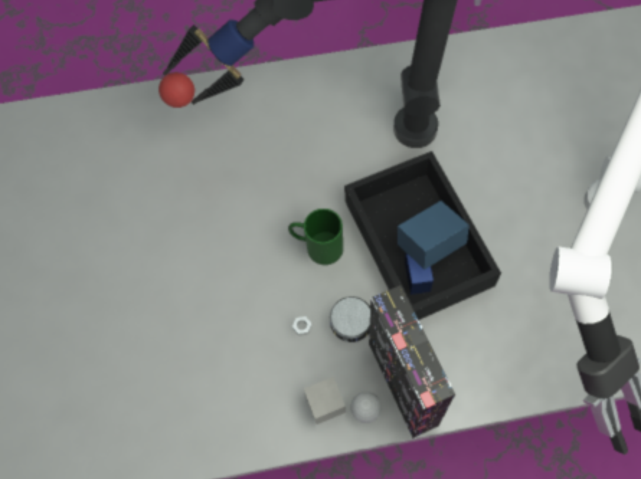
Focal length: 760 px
In terms of distance to the camera, between the box seen at (408, 361) and the cube seen at (324, 400) the larger belongs to the cube.
The mug seen at (321, 230) appears at a camera distance of 5.2 ft.
The camera sees the spot at (486, 311) at a depth of 4.9 ft.
A straight line from the box seen at (408, 361) to the mug seen at (321, 230) would be 1.5 ft long.
The direct distance between the spot at (379, 35) and the spot at (333, 227) works out to 4.9 ft.
In the depth comparison of the spot at (333, 227) and the spot at (379, 35), the closer one is the spot at (333, 227).
The depth of the spot at (77, 258) is 5.2 ft.
The spot at (401, 137) has a depth from the camera of 5.4 ft.
